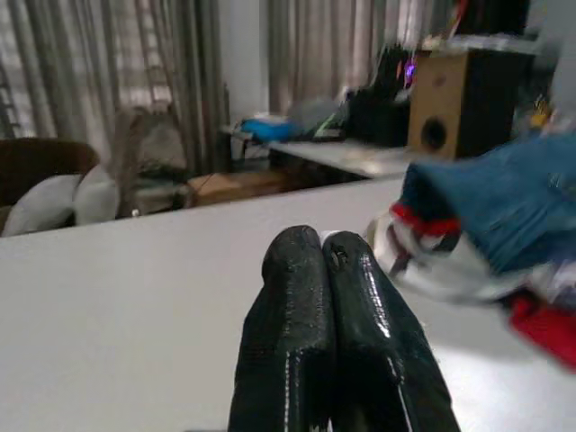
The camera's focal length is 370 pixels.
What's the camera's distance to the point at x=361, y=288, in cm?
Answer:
6.8 centimeters
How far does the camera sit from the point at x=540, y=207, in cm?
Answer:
39.2 centimeters
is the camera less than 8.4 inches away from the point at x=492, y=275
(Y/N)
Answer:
N
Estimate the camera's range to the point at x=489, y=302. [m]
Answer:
0.421 meters
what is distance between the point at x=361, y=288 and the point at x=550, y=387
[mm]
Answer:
340 millimeters
